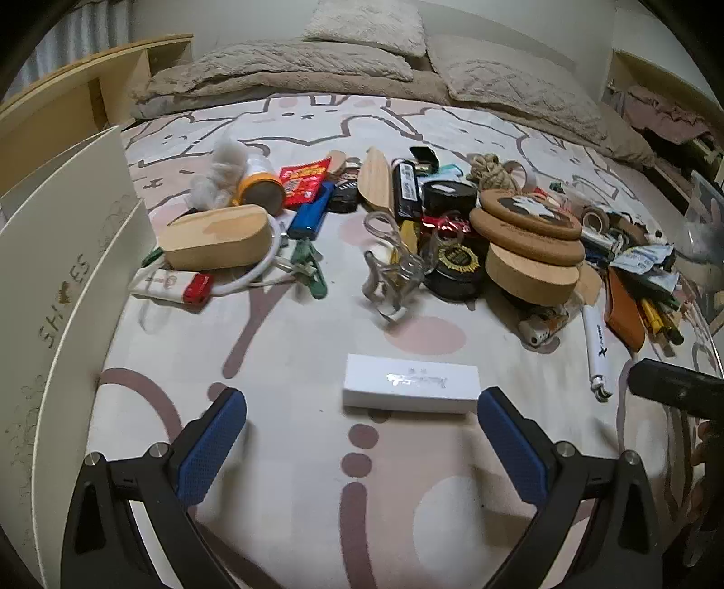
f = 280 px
Operator: When you look at this picture and think about how far things are from the camera, which would you say is nearer, the small white box at (x=410, y=383) or the spot at (x=234, y=415)?
Robot: the spot at (x=234, y=415)
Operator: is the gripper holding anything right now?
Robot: no, nothing
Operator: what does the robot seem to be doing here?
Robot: reaching to pick something up
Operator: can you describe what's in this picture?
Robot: an open gripper is over a bed with a cartoon-print cover, facing a small white block with a pile of assorted odds and ends behind it and pillows at the far end.
Operator: dist the small white box at (x=410, y=383) to the bed cover at (x=281, y=521), in millimeters? Roughly is fine.
Robot: roughly 87mm
Operator: Which is closest to the camera between the spot at (x=497, y=134) and the bed cover at (x=281, y=521)?
Robot: the bed cover at (x=281, y=521)
